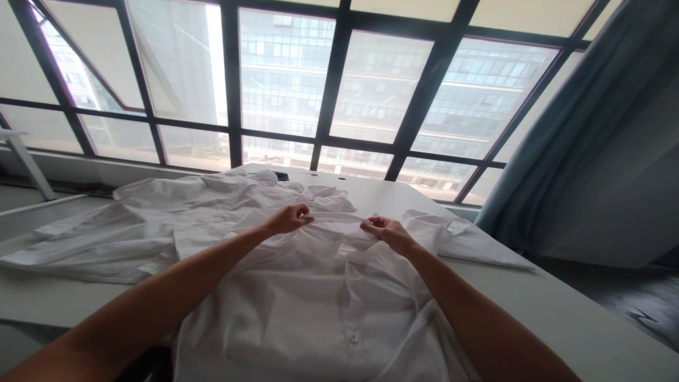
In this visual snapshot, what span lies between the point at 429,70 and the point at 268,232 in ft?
6.828

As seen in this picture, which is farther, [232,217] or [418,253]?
[232,217]

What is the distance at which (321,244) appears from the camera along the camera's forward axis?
389mm

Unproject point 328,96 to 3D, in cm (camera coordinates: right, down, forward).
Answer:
(-10.4, -107.1, 147.6)

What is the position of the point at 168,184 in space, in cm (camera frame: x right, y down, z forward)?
(-53.8, -2.7, 48.8)

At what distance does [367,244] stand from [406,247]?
3.18 inches

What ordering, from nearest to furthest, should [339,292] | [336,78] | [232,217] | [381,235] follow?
[339,292] < [381,235] < [232,217] < [336,78]

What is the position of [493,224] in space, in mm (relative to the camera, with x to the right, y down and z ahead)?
(1529, 453, 1923)

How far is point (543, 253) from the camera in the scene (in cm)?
202.6

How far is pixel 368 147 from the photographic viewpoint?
1709 millimetres

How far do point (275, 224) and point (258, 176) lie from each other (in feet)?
1.856

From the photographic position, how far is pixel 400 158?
5.842 ft

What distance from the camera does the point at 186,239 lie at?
33.5 centimetres

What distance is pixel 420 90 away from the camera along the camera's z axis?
1.571 metres

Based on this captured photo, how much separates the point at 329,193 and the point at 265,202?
0.290m

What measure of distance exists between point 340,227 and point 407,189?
3.369ft

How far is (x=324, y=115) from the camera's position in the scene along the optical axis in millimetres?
1552

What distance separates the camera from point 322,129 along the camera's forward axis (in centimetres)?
160.0

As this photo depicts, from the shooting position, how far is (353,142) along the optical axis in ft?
5.614

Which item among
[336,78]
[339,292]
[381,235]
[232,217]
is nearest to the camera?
[339,292]

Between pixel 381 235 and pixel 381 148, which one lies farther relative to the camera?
pixel 381 148

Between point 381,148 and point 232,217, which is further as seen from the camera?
point 381,148

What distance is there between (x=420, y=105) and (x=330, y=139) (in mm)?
857
